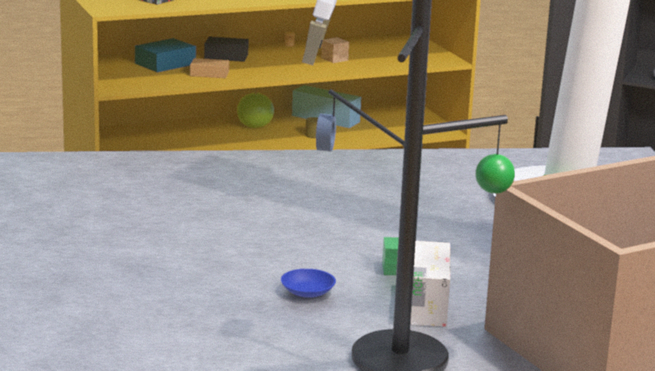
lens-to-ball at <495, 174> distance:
1.9 m.
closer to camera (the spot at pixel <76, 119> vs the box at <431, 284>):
The box at <431, 284>.
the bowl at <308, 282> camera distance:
2.2 m.
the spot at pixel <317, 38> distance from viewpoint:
2.4 m.
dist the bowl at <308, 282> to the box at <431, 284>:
0.2 m.
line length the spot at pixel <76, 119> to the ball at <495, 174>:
1.5 m.
